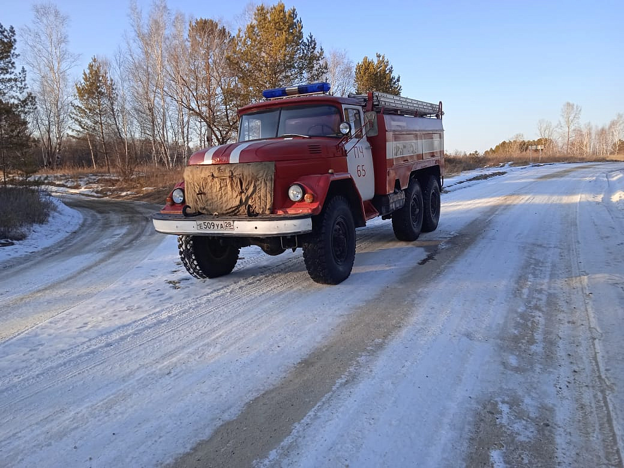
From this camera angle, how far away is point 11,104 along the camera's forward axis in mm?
14797

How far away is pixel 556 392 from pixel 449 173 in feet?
107

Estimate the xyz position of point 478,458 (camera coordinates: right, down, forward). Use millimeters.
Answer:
(891, 1199, 2275)

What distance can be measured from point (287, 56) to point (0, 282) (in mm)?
20149

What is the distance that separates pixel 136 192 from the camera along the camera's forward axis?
26.7 m

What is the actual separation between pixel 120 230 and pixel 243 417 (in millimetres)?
11461

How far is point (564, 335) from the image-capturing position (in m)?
3.74

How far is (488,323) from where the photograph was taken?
4020mm

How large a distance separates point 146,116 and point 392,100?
3659cm

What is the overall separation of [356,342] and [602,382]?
181 centimetres

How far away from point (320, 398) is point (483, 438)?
1.03 meters

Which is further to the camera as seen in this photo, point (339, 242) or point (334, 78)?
point (334, 78)

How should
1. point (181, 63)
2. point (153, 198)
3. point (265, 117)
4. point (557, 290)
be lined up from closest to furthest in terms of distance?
1. point (557, 290)
2. point (265, 117)
3. point (153, 198)
4. point (181, 63)

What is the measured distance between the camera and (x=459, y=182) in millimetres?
22781

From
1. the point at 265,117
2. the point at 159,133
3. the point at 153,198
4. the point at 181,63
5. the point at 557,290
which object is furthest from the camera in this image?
the point at 159,133

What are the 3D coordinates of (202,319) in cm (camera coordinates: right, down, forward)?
(-115, 90, 446)

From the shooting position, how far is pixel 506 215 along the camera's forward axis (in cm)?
1034

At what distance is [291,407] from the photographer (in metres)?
2.80

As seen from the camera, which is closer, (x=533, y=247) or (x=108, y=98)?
(x=533, y=247)

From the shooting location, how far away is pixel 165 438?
2.52 m

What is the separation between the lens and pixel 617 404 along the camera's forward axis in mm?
2697

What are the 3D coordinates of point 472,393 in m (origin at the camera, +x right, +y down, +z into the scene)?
(1.09, 1.08, 2.88)
